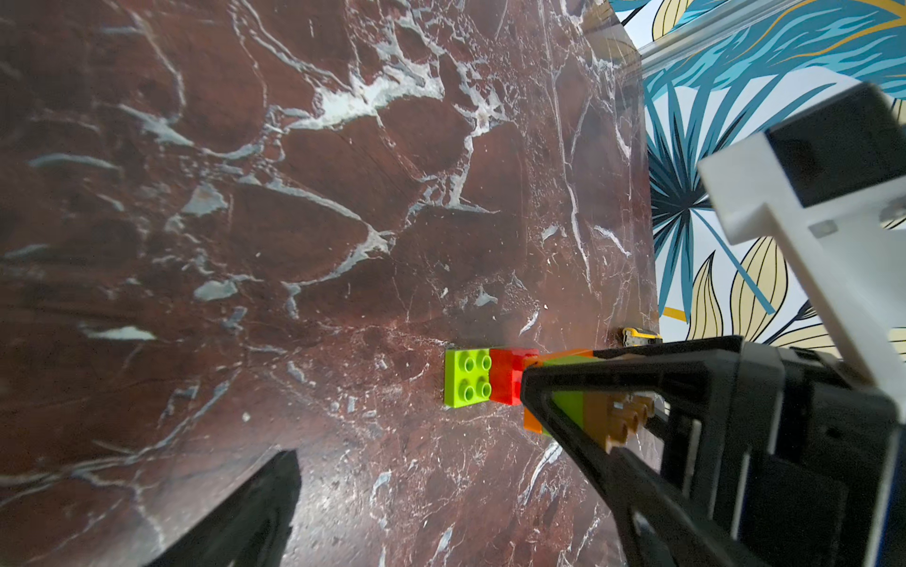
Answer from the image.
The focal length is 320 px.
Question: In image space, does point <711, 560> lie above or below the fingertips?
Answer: below

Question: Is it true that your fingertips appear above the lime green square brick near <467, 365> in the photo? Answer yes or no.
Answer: no

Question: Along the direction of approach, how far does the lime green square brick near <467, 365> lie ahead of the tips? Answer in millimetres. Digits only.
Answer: 94

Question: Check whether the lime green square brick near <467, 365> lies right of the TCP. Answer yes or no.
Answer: yes

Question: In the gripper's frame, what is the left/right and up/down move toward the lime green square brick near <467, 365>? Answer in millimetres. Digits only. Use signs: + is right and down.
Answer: 10, 45

